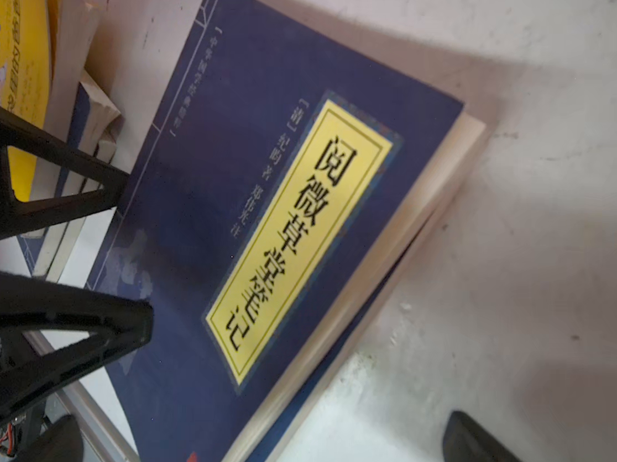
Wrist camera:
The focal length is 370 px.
<question>Give the depth of pixel column 106, row 213 relative to the camera. Answer in m. No need to be exact. Reply in plain English.</question>
<answer>By my estimate, pixel column 106, row 213 is 0.22 m from the camera.</answer>
<question>Say the depth of pixel column 405, row 104. Answer in m. No need to be exact. Reply in plain English.</question>
<answer>Pixel column 405, row 104 is at a depth of 0.11 m.</answer>
<question>Next, the distance between pixel column 6, row 185 and pixel column 444, row 178. Answer in m. No need to be exact. Reply in plain English.</question>
<answer>The 3D distance between pixel column 6, row 185 and pixel column 444, row 178 comes to 0.20 m.</answer>
<question>What distance separates pixel column 378, row 72 from the camera in m? No need to be exact. Reply in plain English.</question>
<answer>From the lens, pixel column 378, row 72 is about 0.11 m away.</answer>
<question>Which one is deeper in the image, pixel column 434, row 49 or pixel column 444, row 178? Reply in plain English.</question>
<answer>For pixel column 444, row 178 versus pixel column 434, row 49, the deeper object is pixel column 434, row 49.</answer>
<question>How much distance lies between pixel column 554, row 376 and pixel column 106, row 213, point to point in m? No need to be exact. Reply in plain English.</question>
<answer>Pixel column 106, row 213 lies at a distance from pixel column 554, row 376 of about 0.23 m.</answer>
<question>What depth would a depth sensor at the camera report for pixel column 6, row 185 in m? No need to be exact. Reply in plain English.</question>
<answer>Pixel column 6, row 185 has a depth from the camera of 0.17 m.</answer>
